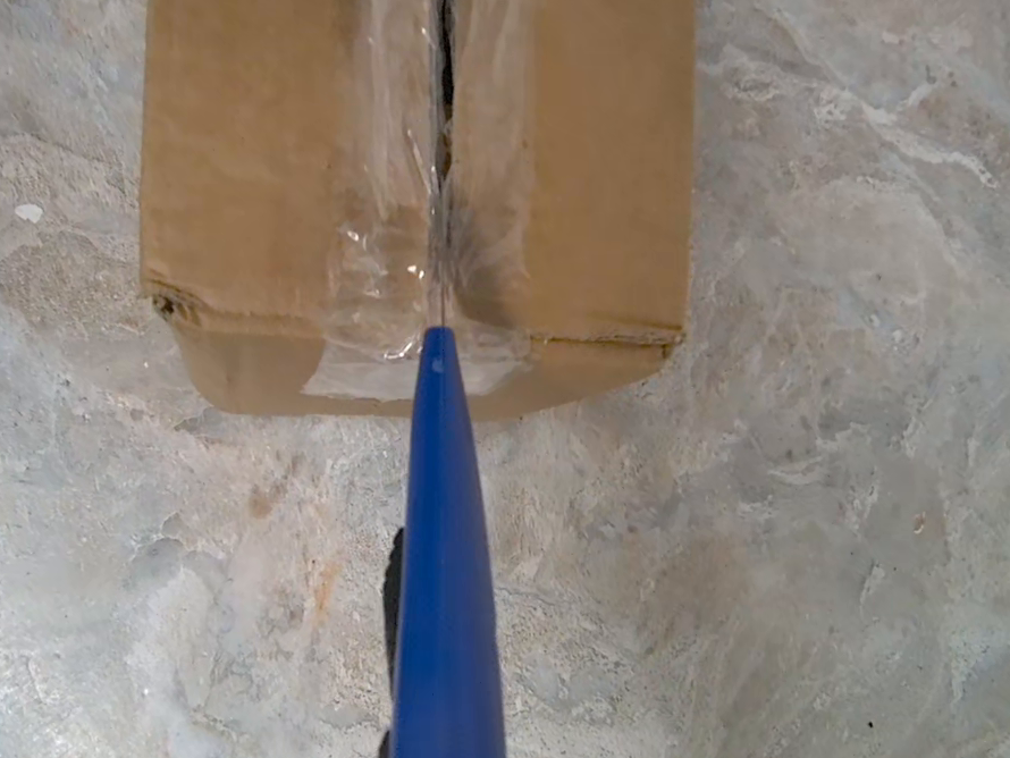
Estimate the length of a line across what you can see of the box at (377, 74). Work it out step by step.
True size ≈ 12.7 cm
Edge pixels: (146, 68), (694, 84)
Size in pixels = √((694 − 146)² + (84 − 68)²) = 548 px
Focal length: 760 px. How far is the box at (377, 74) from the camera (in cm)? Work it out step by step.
Distance from the camera = focal length × true size / size in pixels = 760 × 12.7 / 548 = 17.6 cm
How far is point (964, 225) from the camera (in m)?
0.413
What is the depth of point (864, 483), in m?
0.396
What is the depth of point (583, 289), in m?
0.178
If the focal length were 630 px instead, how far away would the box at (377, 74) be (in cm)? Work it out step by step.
Distance from the camera = focal length × true size / size in pixels = 630 × 12.7 / 548 = 14.6 cm
